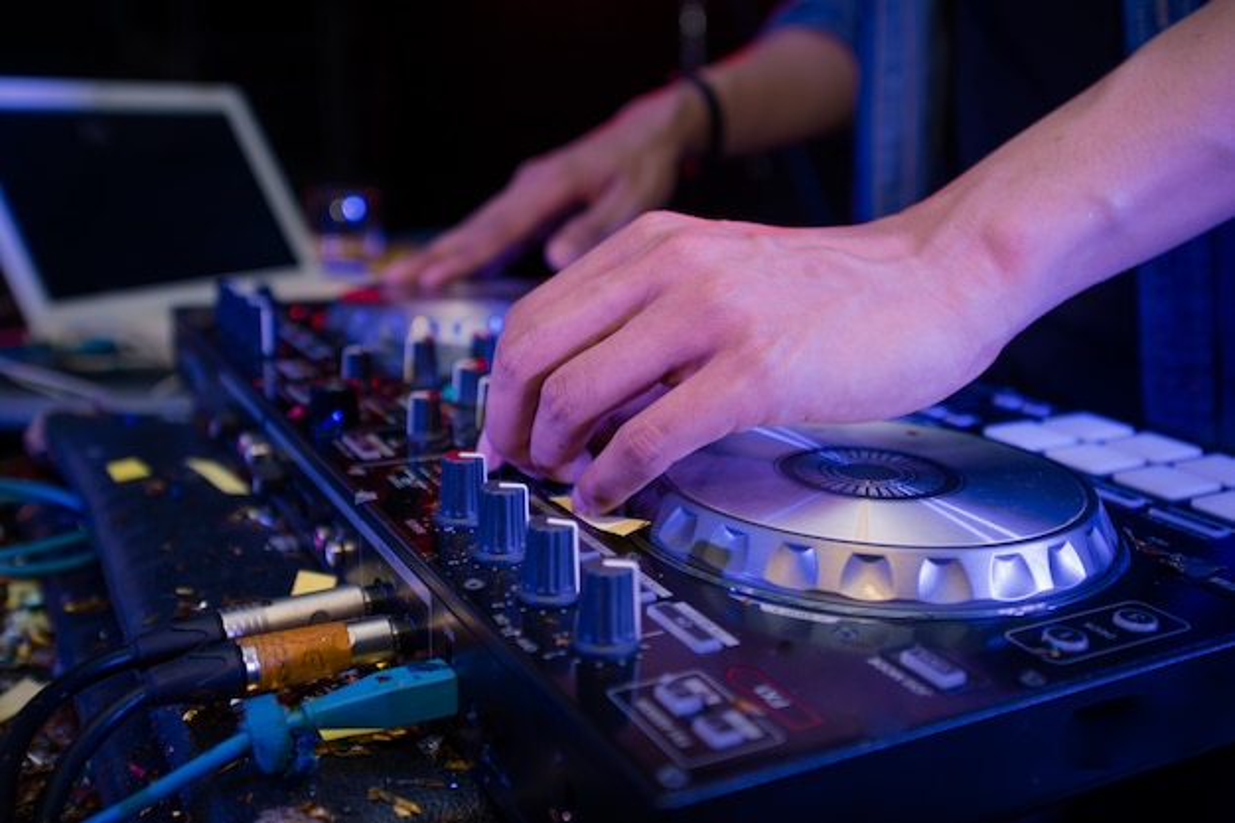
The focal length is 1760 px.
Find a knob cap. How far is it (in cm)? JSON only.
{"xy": [608, 610], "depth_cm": 38.7}
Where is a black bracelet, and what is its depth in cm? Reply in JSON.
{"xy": [713, 117], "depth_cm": 81.5}
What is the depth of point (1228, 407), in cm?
62.1
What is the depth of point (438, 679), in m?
0.41
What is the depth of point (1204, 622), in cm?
40.4
